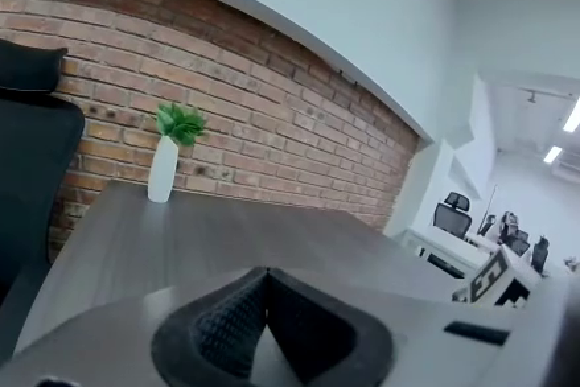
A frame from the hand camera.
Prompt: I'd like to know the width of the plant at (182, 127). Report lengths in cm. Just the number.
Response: 14.0

